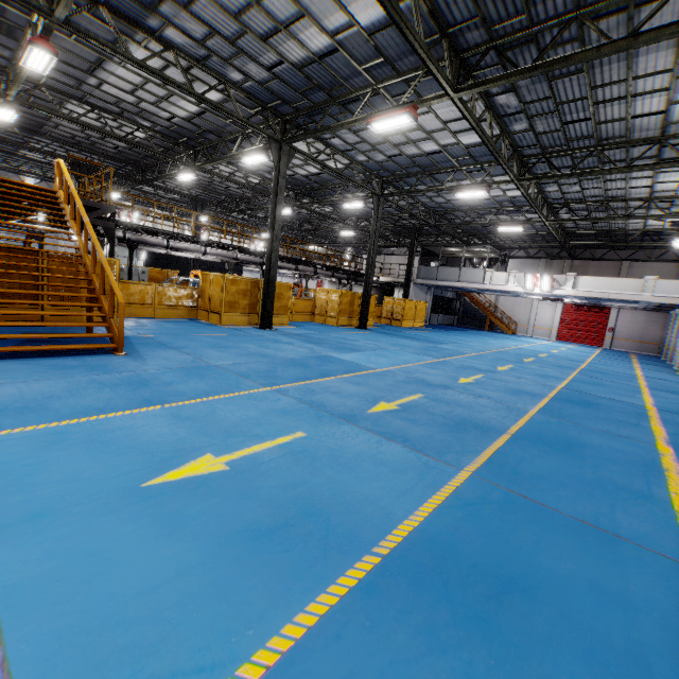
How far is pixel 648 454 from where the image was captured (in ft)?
18.3

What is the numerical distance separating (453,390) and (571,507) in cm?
461

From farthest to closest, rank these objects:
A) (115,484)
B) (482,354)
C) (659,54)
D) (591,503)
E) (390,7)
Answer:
(482,354) → (659,54) → (390,7) → (591,503) → (115,484)

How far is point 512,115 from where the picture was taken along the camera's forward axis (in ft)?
40.3

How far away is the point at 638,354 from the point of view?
92.6ft

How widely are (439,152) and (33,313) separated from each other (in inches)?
649

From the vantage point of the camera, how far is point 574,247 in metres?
32.2

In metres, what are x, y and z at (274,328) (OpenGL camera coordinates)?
(-3.12, 0.53, -16.22)

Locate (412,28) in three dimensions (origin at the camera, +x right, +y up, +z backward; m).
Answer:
(1.66, 7.13, -7.77)

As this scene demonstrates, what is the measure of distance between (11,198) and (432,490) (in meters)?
13.4

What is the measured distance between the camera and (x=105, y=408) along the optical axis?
4770 mm

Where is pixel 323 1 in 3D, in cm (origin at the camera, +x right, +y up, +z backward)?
(-41, 851, -855)

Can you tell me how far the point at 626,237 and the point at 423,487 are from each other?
3305cm

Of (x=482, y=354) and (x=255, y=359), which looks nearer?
(x=255, y=359)

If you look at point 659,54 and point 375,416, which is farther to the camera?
point 659,54

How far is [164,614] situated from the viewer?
2000 millimetres

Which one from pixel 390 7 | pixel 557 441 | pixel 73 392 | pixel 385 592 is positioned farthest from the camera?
pixel 390 7

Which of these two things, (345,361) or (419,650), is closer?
(419,650)

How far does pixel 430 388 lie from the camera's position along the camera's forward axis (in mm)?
8180

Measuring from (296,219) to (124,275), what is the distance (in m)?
17.3

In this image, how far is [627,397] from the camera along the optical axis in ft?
33.0

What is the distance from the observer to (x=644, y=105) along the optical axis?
36.1 feet

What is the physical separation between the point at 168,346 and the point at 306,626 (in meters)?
8.74
